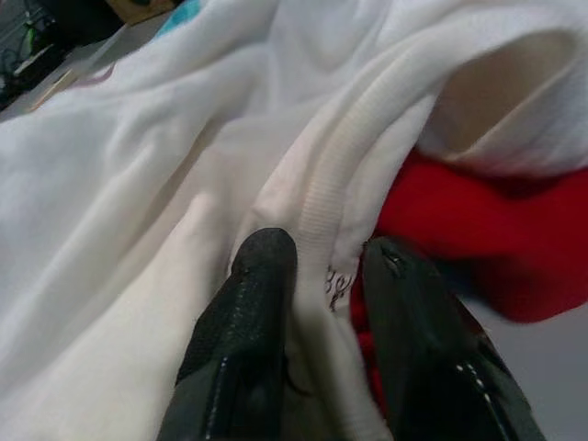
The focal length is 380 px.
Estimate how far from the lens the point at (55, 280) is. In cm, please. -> 9.9
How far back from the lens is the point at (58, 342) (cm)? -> 9.5
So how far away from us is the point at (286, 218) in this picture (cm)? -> 10.5
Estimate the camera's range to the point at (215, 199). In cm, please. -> 11.8
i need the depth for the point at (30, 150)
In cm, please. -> 11.3
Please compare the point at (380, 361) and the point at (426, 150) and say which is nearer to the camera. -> point at (380, 361)
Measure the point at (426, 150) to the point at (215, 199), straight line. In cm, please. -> 6.8
